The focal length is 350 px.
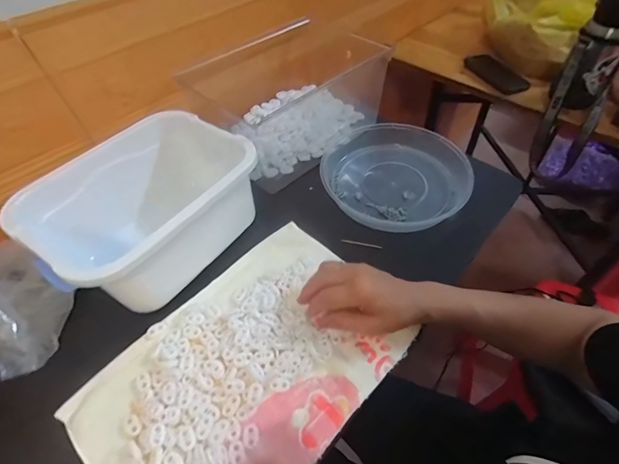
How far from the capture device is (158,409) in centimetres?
36.6

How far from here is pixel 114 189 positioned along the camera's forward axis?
509mm

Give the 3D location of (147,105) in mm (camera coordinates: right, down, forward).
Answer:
(-242, -193, 557)

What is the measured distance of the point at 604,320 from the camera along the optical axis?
340mm

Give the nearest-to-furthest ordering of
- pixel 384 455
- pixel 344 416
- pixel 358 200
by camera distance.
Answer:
pixel 344 416, pixel 384 455, pixel 358 200

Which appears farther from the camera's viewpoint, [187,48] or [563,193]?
[563,193]

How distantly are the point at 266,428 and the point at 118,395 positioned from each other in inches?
6.54

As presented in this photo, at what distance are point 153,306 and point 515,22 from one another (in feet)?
3.240

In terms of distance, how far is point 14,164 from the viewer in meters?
0.501

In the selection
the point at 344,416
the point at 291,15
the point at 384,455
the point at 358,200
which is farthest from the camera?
the point at 291,15

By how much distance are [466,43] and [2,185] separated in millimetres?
1098

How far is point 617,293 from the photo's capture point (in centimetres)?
96.5

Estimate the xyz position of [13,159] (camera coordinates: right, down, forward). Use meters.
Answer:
(-0.384, -0.095, 0.498)

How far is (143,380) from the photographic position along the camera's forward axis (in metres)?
0.397

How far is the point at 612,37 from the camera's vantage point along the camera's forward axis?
1.893ft

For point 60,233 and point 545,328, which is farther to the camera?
point 60,233

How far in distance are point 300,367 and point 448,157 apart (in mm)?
416

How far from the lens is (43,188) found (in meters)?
0.444

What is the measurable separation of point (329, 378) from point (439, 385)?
0.935 metres

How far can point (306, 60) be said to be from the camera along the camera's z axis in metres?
0.747

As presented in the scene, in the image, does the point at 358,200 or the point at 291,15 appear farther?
the point at 291,15

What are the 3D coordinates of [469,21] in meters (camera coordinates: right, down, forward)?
(0.445, -0.580, 0.915)

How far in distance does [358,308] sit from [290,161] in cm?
33.1
